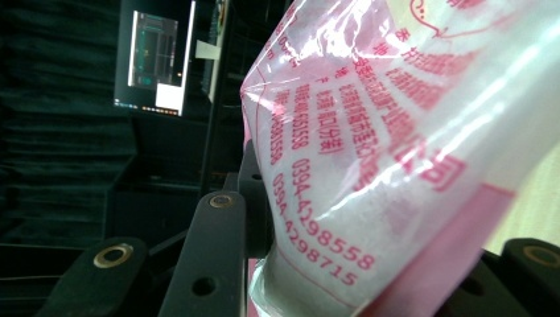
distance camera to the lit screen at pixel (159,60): 184.4cm
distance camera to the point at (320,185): 7.0cm
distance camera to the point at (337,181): 6.8cm
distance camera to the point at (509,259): 6.0cm
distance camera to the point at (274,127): 9.3cm
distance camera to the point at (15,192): 218.7cm
